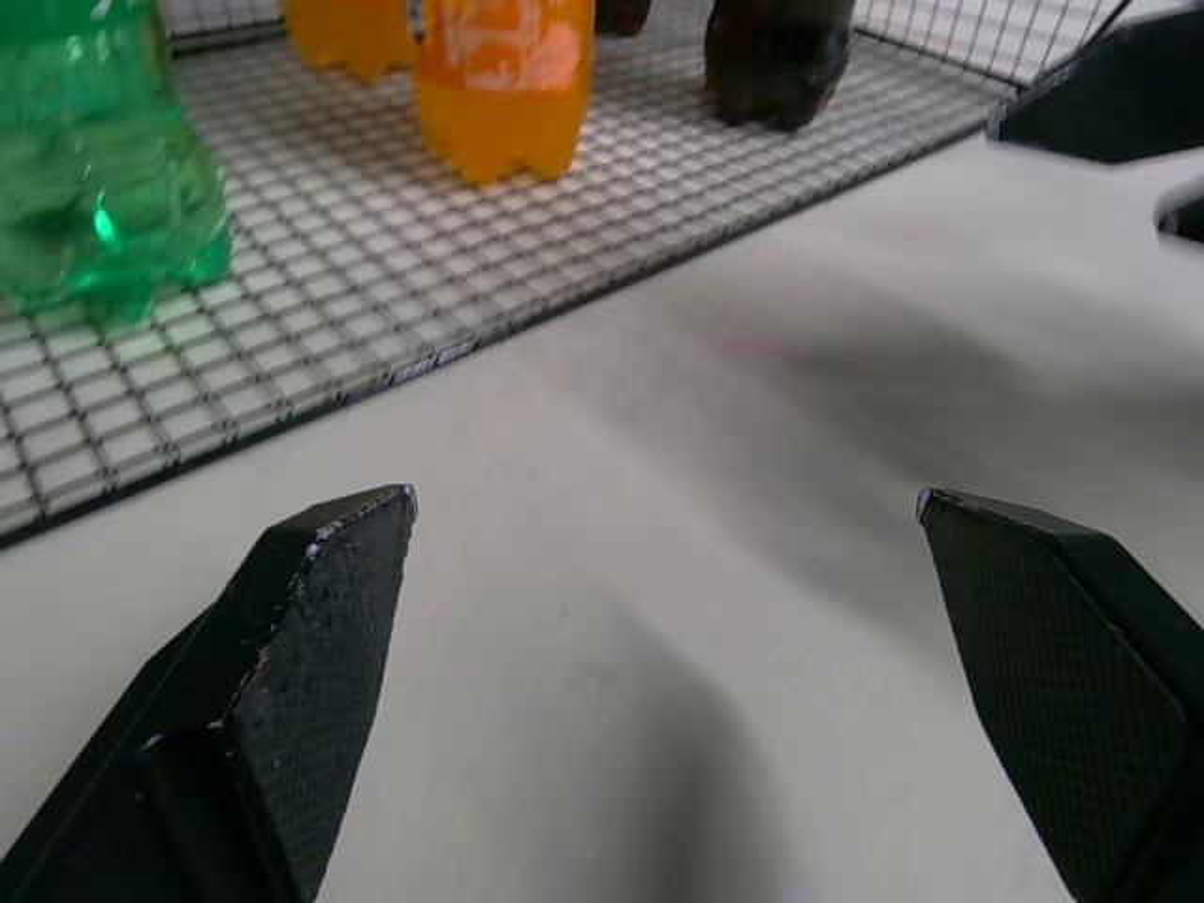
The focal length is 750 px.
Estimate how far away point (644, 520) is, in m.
0.154
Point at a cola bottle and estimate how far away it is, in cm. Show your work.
Location: (776, 51)
Edges: (708, 65), (845, 65)
Span in pixels = 845 - 708 = 137 px
Real span ≈ 5.4 cm
Depth = focal length · real span / span in pixels = 750 · 5.4 / 137 = 29.6 cm
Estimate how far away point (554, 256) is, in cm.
22.8
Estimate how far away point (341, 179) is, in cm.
25.5
